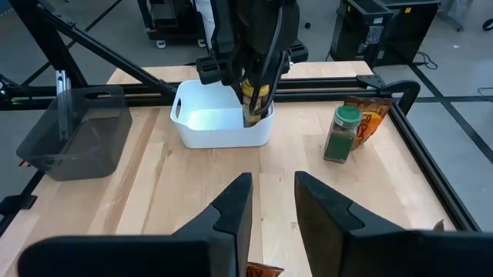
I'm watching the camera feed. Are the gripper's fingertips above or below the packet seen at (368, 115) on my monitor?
The gripper's fingertips appear below the packet seen at (368, 115) in the frame.
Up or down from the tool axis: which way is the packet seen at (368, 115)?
You'd move down.
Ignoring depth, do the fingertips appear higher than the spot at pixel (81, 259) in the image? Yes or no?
Yes.
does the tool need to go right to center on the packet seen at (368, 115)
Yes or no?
yes
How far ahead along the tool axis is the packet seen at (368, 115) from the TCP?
The packet seen at (368, 115) is 334 millimetres ahead.
